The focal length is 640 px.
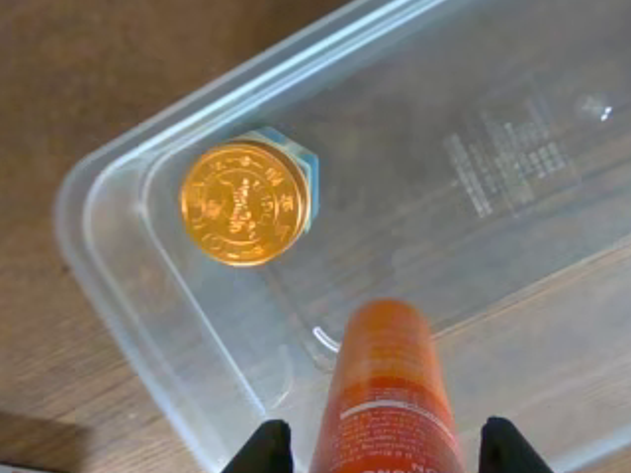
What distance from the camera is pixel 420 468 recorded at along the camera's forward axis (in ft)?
0.284

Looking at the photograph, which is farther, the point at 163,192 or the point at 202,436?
the point at 202,436

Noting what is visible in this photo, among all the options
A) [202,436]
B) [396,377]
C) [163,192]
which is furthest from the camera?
[202,436]

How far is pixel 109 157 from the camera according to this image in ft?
0.523

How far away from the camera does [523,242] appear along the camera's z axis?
255 millimetres

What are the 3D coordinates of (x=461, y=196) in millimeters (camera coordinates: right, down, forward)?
(59, -16, 253)

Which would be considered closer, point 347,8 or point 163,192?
point 347,8

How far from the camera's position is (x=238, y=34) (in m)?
0.246

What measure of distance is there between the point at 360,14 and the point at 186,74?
7.0cm

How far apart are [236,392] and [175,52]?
141 mm

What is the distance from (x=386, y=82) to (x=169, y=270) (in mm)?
116

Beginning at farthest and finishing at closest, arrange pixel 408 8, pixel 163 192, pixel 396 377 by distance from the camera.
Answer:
1. pixel 163 192
2. pixel 408 8
3. pixel 396 377

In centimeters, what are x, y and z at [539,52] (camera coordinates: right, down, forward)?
(8.6, -7.1, 23.7)

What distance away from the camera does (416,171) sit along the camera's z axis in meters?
0.252

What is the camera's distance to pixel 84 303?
0.909 feet

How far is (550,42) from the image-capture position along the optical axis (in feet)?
0.774

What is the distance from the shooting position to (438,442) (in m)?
0.099

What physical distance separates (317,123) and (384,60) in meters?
0.035

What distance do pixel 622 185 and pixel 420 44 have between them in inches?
3.89

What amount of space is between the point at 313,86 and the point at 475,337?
123 millimetres

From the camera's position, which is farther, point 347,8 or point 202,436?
point 202,436

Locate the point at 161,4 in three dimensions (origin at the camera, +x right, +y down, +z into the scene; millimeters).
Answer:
(-57, -86, 246)

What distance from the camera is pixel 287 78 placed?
248mm
